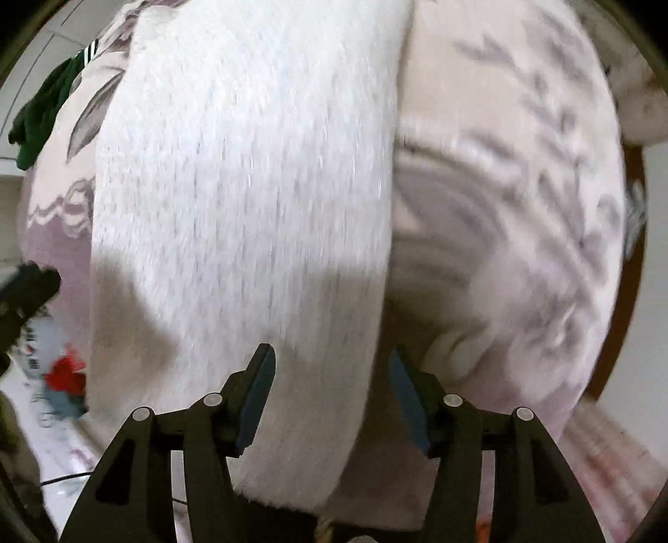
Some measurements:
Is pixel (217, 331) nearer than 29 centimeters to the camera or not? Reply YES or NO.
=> YES
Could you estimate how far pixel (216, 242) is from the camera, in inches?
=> 5.9 inches
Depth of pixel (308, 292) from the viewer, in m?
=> 0.151 meters
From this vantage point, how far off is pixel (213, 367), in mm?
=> 157 millimeters
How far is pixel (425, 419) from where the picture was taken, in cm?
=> 7.1 centimeters
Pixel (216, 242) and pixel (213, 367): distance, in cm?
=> 8.2 centimeters
